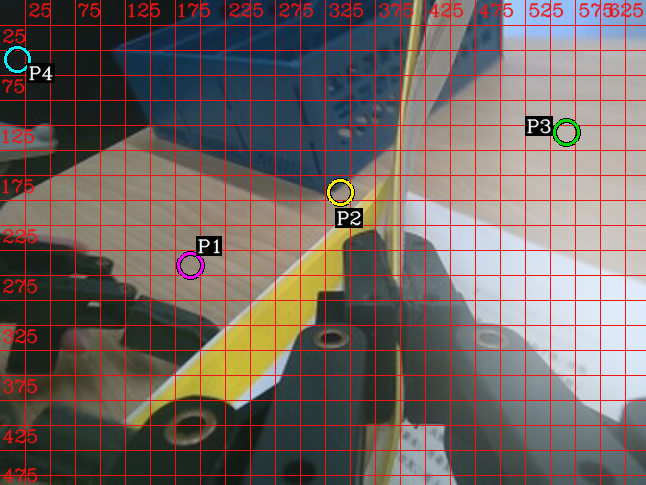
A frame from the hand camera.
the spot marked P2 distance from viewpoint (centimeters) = 29.9
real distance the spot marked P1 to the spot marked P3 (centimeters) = 26.4
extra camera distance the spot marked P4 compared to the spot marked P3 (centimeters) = 60.3
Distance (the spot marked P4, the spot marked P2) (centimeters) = 91.7
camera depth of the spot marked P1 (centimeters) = 27.6
